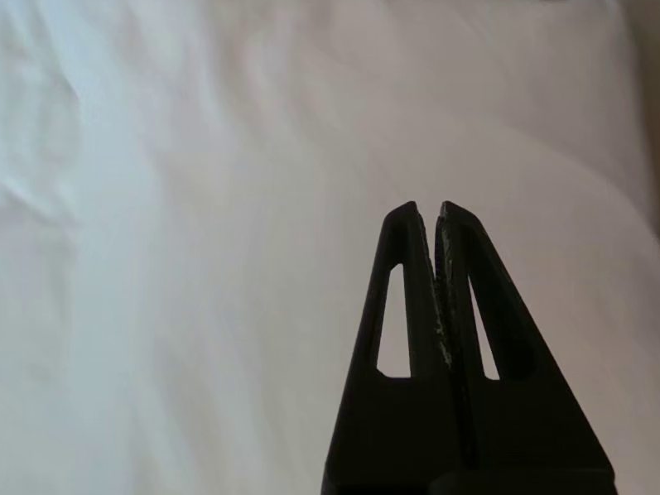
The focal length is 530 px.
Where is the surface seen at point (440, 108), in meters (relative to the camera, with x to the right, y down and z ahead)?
(0.061, -0.077, 0.287)

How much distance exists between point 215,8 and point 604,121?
9.49 inches

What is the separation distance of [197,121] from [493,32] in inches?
7.13

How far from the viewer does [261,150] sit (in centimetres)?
27.4

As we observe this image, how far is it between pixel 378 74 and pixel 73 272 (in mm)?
282

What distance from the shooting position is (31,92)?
0.481 metres

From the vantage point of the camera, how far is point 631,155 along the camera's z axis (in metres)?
0.295

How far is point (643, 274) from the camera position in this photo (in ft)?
0.854

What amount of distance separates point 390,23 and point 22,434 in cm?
36.5

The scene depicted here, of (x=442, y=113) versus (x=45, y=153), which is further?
(x=45, y=153)

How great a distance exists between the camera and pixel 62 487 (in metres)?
0.380

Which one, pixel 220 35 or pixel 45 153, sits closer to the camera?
pixel 220 35

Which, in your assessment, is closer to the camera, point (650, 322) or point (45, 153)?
point (650, 322)

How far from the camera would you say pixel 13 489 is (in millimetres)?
380

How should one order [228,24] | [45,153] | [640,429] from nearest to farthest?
[640,429]
[228,24]
[45,153]

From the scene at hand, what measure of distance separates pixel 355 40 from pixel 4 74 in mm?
345

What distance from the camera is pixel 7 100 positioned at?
0.478 metres

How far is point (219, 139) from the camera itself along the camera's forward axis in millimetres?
278

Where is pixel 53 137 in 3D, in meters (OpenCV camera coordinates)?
(-0.226, -0.091, 0.467)

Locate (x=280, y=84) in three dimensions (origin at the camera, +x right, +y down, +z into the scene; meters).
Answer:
(-0.026, -0.088, 0.290)

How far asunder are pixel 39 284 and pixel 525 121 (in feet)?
1.202

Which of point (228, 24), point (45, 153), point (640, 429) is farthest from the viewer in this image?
point (45, 153)

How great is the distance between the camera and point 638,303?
0.253 m
